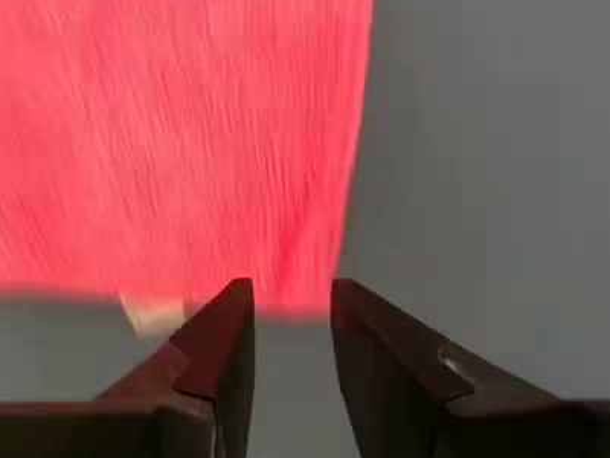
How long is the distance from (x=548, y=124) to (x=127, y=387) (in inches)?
8.17

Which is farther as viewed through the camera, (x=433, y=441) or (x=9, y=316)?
(x=9, y=316)

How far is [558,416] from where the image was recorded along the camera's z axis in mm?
43

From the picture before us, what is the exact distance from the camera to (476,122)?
20.8 cm

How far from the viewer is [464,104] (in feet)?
0.682

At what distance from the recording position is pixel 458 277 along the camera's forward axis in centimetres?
20.0

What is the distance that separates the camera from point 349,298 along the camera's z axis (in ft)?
0.315

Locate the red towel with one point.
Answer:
[105,121]

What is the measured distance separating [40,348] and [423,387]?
0.147 m

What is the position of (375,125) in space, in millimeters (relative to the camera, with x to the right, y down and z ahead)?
(27, -41, 199)

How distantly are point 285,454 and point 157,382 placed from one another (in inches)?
5.26

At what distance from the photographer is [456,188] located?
0.668ft

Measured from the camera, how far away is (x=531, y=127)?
0.214m

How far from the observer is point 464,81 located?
0.209 meters

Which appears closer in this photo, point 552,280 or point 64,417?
point 64,417

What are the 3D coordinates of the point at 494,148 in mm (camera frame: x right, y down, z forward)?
(76, -33, 209)

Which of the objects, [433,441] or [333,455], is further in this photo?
[333,455]

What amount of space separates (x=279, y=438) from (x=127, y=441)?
156 mm
